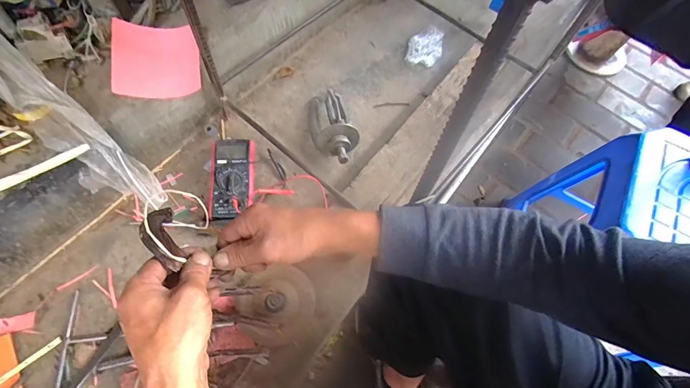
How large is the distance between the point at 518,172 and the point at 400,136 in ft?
1.62

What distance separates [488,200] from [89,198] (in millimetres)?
990

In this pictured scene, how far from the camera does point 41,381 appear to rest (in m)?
0.61

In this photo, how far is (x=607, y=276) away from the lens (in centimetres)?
28.0

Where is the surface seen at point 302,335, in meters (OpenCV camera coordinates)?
(-0.080, 0.264, 0.660)

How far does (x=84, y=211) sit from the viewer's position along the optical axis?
2.370 ft

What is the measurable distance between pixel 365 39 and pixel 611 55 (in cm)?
106.0

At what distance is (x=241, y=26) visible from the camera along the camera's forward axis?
0.79 m

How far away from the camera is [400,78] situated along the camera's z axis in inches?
38.39

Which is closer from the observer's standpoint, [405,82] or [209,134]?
[209,134]

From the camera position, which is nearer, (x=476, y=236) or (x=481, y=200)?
(x=476, y=236)

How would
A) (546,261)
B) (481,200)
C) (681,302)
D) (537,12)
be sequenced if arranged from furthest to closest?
(537,12), (481,200), (546,261), (681,302)

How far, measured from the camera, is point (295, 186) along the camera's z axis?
80.8 centimetres

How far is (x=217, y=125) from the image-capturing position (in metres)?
0.87

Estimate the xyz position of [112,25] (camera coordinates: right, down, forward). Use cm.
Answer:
(-44.9, -32.4, 68.2)

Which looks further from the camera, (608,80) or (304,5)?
(608,80)

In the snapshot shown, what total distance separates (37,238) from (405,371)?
0.72 metres

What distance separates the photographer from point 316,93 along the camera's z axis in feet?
3.06

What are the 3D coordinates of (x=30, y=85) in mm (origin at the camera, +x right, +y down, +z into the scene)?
(-545, -188, 613)

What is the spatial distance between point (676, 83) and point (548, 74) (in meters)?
0.52

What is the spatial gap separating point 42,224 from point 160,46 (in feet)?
1.33

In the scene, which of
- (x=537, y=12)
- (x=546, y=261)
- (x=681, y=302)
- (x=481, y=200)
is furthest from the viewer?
(x=537, y=12)

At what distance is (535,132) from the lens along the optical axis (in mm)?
1174
